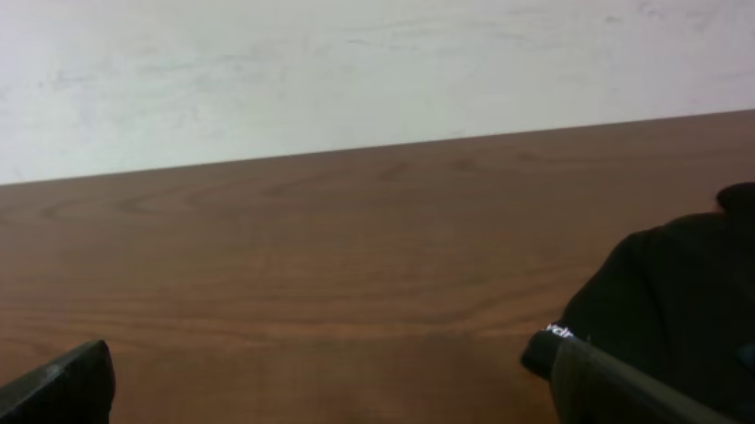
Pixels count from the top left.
[request] For alignment with the fabric seen at (671,309), is a rightward move of the end effector required?
[reply] yes
[request] Say the depth of the fabric seen at (671,309). Give it in centimeters. Digits only.
[reply] 28
